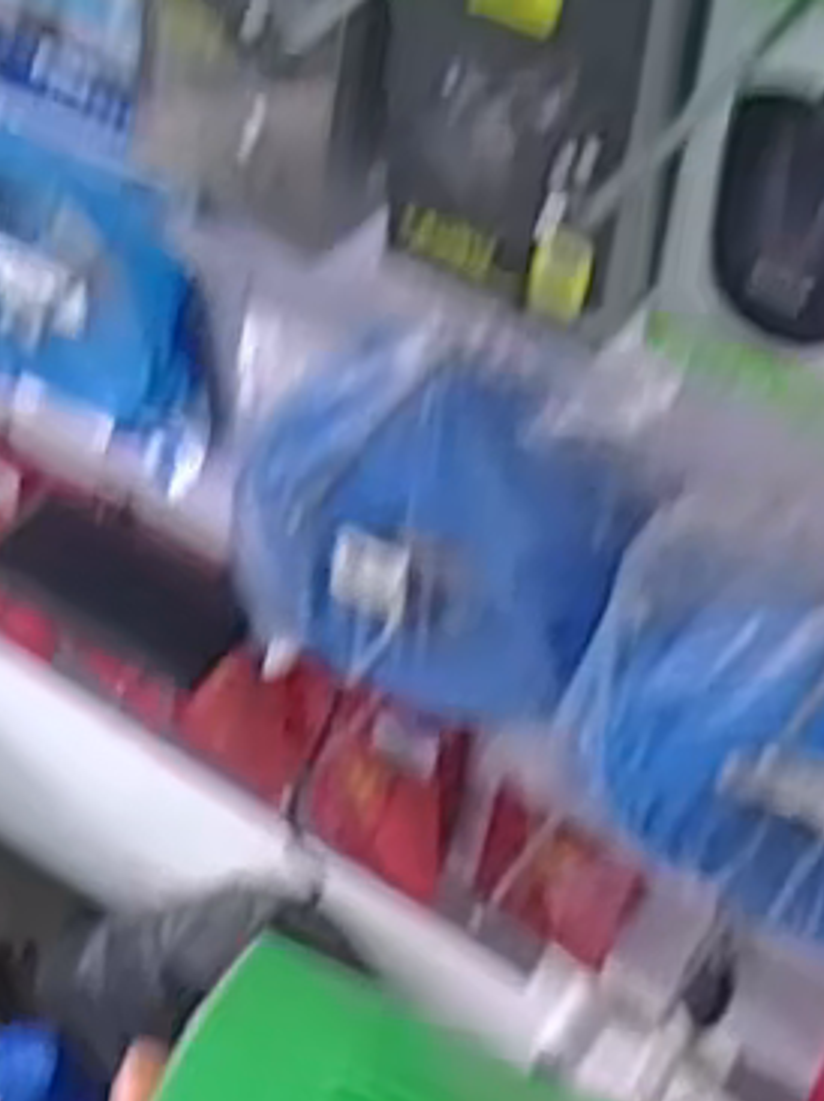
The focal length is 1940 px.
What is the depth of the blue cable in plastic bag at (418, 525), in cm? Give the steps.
Opposite edges: (247, 435), (606, 607)
True size: about 15.8 cm
Size in pixels = sqrt((606 - 247)^2 + (607 - 435)^2) = 398 px
Depth = focal length * true size / size in pixels = 1940 * 15.8 / 398 = 77.0 cm
